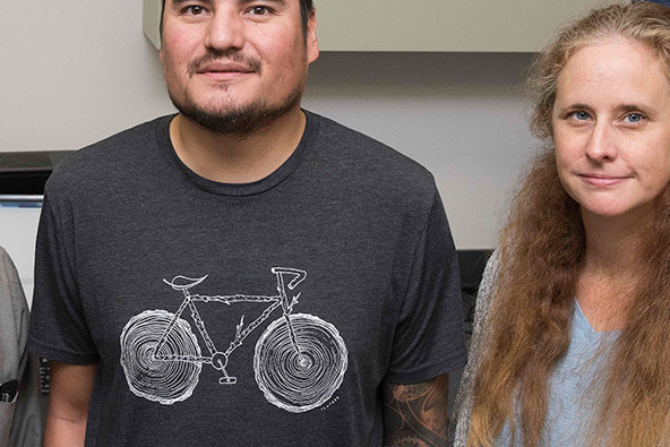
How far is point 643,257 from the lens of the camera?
4.46 ft

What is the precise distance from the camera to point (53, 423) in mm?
1360

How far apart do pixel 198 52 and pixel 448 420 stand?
2.14 ft

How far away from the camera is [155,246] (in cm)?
124

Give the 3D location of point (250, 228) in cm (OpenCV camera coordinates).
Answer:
(-10, 1, 125)

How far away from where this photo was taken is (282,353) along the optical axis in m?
1.23

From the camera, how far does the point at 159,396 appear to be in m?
1.22

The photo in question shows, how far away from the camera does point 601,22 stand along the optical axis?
1355mm

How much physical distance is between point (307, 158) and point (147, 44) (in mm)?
1678

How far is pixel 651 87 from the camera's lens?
1291 millimetres

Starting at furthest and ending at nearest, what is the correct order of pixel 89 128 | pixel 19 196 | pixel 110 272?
pixel 89 128, pixel 19 196, pixel 110 272

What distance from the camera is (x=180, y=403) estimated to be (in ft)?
3.99

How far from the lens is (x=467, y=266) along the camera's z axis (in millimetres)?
2885

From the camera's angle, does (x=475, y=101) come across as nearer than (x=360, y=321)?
No

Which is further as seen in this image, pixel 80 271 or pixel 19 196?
pixel 19 196

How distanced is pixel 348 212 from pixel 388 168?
0.28ft

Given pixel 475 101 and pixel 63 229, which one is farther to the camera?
pixel 475 101

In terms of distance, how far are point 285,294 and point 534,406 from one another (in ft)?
1.18

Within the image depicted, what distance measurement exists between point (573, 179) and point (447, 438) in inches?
15.6

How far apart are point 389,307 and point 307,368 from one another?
0.43 feet

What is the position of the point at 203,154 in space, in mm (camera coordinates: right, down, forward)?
(-165, -86, 1271)

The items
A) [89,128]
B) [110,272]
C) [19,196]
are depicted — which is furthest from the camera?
[89,128]

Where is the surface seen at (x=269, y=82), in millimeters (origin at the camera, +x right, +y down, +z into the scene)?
(-79, -170, 1238)
